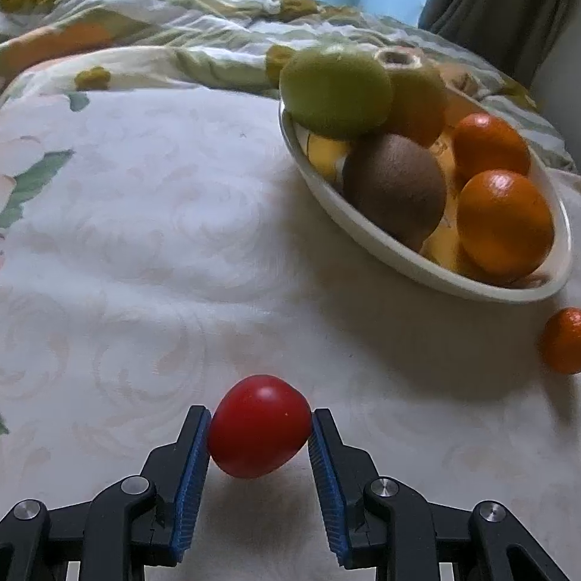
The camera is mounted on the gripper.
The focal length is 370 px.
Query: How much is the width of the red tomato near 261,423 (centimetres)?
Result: 2.8 centimetres
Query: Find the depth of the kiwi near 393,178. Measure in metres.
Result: 0.142 metres
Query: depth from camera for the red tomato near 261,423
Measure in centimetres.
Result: 10.6 centimetres
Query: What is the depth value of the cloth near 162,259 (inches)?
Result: 6.5 inches
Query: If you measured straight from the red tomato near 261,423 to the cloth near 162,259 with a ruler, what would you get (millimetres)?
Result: 96 millimetres
